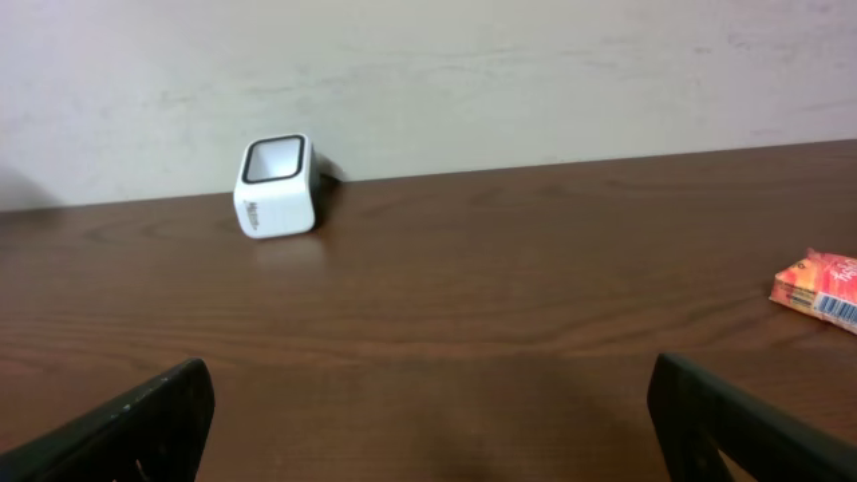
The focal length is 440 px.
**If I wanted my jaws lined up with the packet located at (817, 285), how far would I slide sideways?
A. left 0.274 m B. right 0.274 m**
B

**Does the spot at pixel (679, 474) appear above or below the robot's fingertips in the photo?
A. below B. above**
A

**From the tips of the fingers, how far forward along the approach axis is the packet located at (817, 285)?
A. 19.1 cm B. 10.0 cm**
A

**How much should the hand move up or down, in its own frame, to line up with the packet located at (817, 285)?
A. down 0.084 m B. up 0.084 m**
A

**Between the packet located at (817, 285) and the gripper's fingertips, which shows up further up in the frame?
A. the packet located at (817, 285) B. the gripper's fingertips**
A

